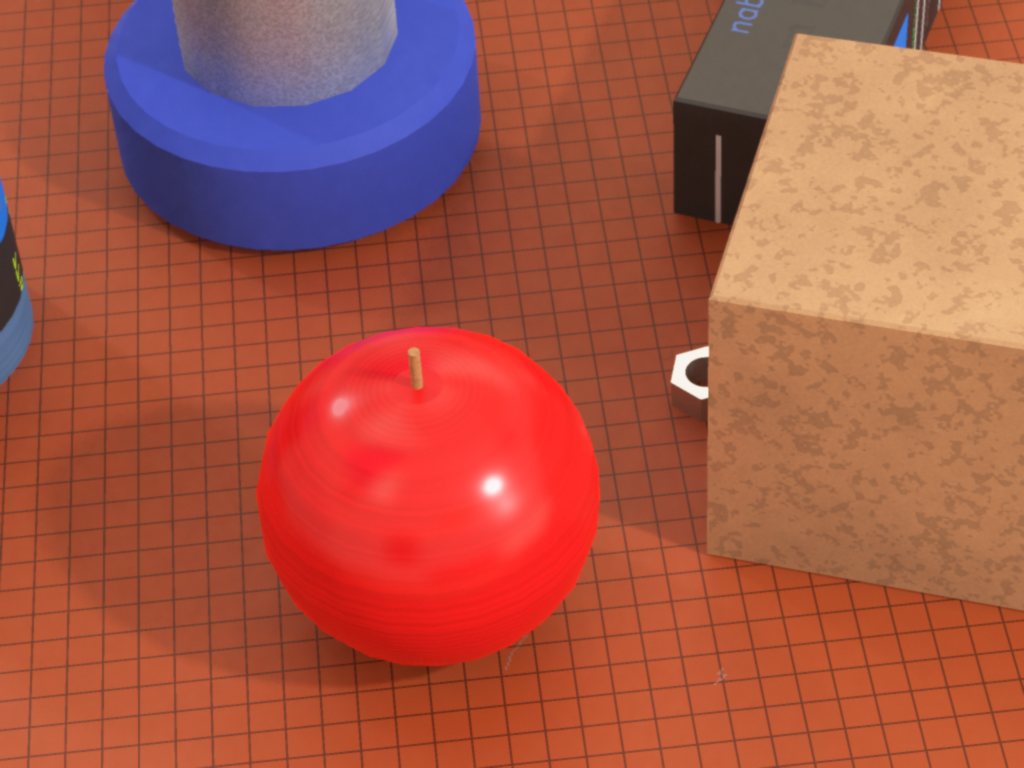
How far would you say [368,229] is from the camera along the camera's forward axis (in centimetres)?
70.2

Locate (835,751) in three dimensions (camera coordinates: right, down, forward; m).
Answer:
(0.070, 0.080, 0.586)

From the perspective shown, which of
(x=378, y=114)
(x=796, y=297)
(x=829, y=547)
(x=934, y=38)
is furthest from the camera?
(x=934, y=38)

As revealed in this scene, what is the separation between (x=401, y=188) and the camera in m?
0.699

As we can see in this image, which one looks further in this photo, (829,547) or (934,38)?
(934,38)

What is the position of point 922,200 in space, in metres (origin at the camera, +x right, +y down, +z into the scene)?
(0.089, -0.040, 0.584)

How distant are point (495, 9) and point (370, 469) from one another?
0.807ft

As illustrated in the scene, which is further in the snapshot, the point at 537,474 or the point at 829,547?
the point at 829,547

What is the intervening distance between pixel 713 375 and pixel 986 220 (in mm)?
67

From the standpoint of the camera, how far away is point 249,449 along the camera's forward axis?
657mm

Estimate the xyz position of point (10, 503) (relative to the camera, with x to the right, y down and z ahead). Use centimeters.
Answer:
(-12.1, 2.9, 64.9)

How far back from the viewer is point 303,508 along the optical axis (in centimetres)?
57.0

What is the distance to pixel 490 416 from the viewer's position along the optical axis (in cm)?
56.9

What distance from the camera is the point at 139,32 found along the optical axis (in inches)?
28.23

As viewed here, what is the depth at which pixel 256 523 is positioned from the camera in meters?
0.641

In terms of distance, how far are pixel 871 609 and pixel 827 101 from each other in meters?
0.116

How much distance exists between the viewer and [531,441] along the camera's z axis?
0.570 meters

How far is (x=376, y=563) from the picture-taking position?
0.563 m

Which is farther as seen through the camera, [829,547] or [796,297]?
[829,547]

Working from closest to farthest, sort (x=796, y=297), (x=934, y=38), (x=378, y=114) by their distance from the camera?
1. (x=796, y=297)
2. (x=378, y=114)
3. (x=934, y=38)

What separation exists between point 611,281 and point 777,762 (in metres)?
0.156

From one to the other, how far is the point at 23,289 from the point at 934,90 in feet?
0.769

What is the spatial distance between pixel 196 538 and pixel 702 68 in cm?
17.7
